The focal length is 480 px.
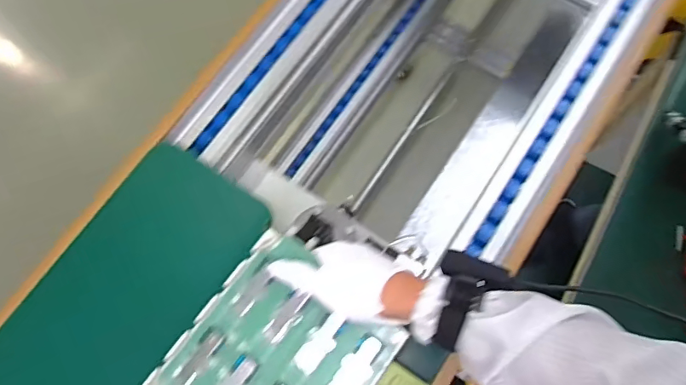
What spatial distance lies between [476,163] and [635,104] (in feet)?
1.114

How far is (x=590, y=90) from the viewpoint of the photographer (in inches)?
27.49

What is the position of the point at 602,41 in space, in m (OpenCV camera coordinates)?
(0.401, -0.233, 0.717)

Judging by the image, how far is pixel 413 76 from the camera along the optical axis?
1.538 m

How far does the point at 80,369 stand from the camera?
65.0 cm

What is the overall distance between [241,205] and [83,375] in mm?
291

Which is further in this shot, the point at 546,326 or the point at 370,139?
the point at 370,139

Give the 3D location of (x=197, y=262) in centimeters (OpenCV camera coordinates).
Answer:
(-20.1, 9.9, 69.8)

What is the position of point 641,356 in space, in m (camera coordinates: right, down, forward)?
(0.224, 0.123, 0.345)

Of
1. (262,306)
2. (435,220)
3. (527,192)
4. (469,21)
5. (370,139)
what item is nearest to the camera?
(262,306)

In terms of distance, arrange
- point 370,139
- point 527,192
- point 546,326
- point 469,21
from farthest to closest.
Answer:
point 370,139 → point 469,21 → point 527,192 → point 546,326

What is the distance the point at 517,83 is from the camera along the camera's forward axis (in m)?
1.145

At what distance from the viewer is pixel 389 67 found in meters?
1.194

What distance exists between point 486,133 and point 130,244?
2.547ft

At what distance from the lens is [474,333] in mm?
402

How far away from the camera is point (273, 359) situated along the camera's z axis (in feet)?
1.528

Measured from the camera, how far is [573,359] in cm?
35.8

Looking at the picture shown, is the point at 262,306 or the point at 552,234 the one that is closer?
the point at 262,306

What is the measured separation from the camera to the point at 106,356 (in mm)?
664

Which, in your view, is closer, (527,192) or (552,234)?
(527,192)

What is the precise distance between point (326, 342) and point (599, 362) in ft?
0.783

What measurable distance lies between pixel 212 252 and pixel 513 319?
44.6 cm

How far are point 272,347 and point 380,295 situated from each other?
0.118 meters
